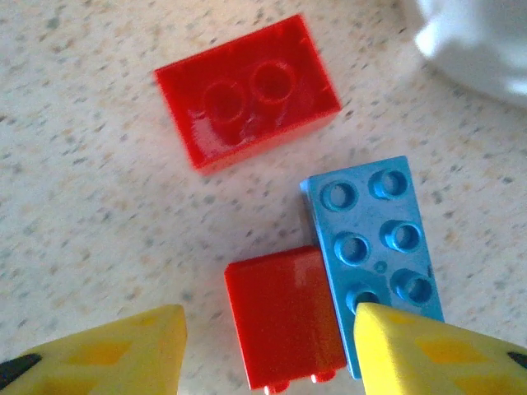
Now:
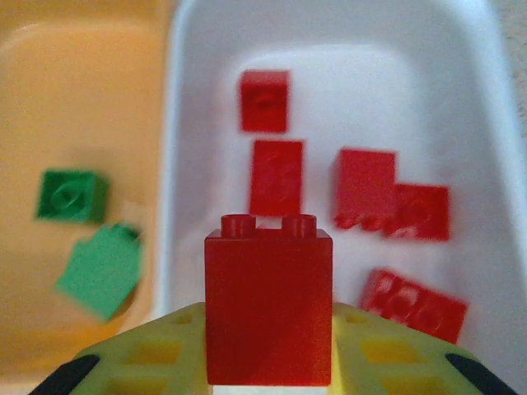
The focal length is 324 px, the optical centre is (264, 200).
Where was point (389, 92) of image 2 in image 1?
out of view
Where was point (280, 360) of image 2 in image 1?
moved
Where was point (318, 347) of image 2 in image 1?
moved
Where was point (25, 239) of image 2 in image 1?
out of view
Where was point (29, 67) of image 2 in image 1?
out of view
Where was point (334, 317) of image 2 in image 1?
on the gripper
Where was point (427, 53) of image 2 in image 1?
out of view
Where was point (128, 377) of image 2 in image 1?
on the gripper
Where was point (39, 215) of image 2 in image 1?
out of view
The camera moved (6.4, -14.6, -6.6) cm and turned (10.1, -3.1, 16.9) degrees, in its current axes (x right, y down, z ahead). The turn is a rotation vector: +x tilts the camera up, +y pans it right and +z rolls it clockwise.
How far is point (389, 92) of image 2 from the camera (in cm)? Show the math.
Same point in image 1: out of view, so can't triangulate
Depth: about 21.9 cm
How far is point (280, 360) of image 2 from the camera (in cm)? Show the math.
Same point in image 1: it moved, so can't triangulate
Depth: about 7.9 cm
